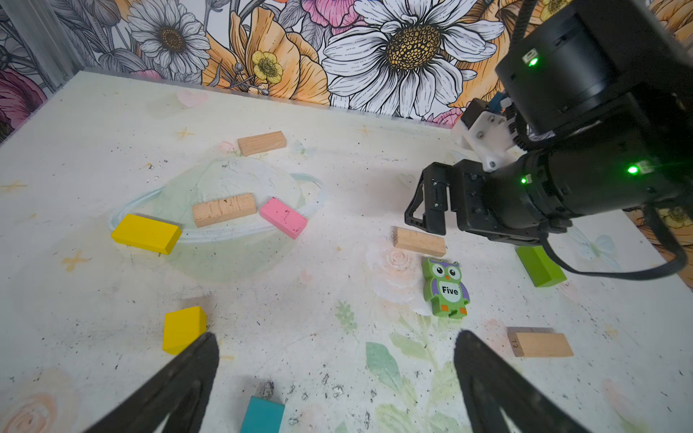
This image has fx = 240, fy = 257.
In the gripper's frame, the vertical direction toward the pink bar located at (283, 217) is down.
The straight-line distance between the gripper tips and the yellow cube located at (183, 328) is 19.9 cm.
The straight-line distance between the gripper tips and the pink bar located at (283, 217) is 25.1 cm.
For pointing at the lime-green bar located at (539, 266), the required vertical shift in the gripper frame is down.
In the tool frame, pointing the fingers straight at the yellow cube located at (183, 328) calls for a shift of 14.0 cm left and 10.5 cm down.
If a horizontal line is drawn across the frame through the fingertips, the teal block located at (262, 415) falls below it.
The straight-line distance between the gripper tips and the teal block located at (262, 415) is 16.5 cm.
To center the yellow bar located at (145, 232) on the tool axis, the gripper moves 21.8 cm left and 6.2 cm down.
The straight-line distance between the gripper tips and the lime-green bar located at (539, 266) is 41.0 cm.
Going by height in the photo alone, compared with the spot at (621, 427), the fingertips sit higher.
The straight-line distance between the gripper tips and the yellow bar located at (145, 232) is 28.9 cm.
